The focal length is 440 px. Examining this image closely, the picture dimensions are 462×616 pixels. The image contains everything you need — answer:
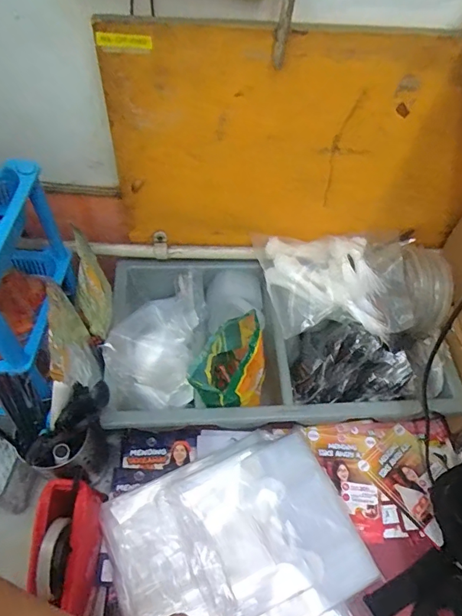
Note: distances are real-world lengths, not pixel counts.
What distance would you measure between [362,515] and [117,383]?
37.5 cm

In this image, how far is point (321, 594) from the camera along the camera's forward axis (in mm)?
481

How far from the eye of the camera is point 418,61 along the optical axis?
1.709 feet

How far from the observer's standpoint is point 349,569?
50.5 centimetres

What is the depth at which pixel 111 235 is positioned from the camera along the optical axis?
754mm

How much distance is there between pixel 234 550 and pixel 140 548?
4.49 inches

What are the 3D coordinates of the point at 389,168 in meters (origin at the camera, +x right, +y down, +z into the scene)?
(0.220, -0.194, 0.628)

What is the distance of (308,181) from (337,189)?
0.046 metres

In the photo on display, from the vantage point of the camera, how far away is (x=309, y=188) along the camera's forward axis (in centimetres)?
64.4

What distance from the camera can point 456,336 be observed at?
2.096 feet

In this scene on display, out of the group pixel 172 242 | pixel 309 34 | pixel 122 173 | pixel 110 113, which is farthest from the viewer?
pixel 172 242

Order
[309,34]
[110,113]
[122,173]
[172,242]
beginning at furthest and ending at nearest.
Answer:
[172,242], [122,173], [110,113], [309,34]

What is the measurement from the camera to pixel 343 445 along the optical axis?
2.070 ft

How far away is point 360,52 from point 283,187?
7.32 inches

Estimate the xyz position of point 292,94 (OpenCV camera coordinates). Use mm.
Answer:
(73, -253, 542)

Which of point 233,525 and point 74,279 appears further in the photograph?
point 74,279

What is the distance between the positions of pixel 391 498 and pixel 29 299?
1.868 feet

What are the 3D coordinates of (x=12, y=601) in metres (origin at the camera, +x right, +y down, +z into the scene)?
(-0.178, 0.240, 0.340)

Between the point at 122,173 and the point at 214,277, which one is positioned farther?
the point at 214,277

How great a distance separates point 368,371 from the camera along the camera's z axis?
0.589 metres

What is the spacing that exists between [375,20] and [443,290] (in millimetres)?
343

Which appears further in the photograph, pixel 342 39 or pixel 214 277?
pixel 214 277

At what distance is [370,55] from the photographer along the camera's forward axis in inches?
20.40
